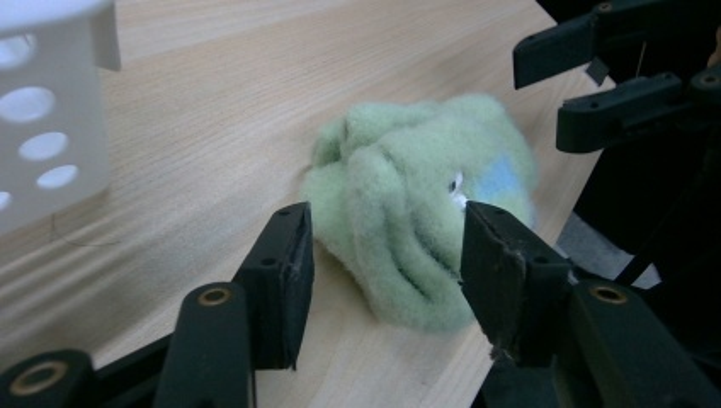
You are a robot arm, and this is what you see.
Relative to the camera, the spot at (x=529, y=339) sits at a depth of 7.1 cm.
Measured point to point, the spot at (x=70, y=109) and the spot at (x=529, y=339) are 10.6 cm apart.
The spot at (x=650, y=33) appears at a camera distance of 17.4 cm.
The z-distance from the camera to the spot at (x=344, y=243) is 13.3 cm.
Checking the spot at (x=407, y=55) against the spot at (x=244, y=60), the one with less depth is the spot at (x=244, y=60).
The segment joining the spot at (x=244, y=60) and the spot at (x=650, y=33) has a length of 19.3 cm.
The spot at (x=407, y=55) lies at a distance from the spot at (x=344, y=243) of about 15.1 cm.
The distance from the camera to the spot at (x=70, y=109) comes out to 7.9 cm.
